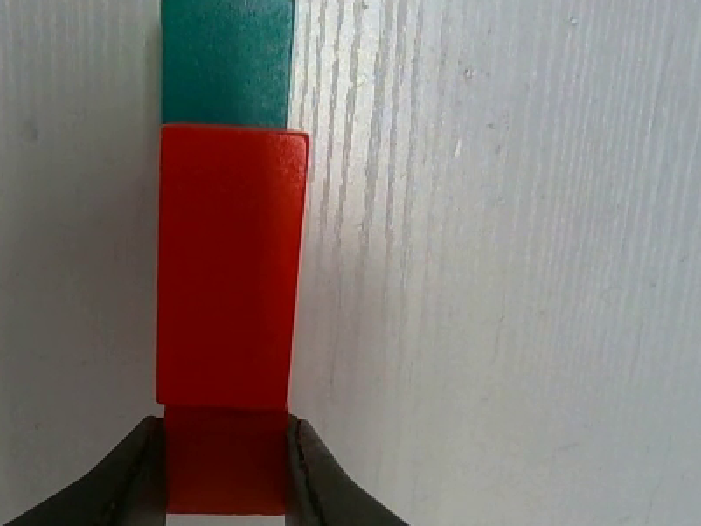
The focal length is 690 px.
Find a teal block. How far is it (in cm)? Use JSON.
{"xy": [226, 56], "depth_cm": 12.7}
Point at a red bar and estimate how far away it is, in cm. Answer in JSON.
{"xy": [231, 287], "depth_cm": 12.3}
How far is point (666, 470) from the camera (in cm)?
20.8
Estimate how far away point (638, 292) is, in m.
0.189
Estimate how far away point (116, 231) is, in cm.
17.7
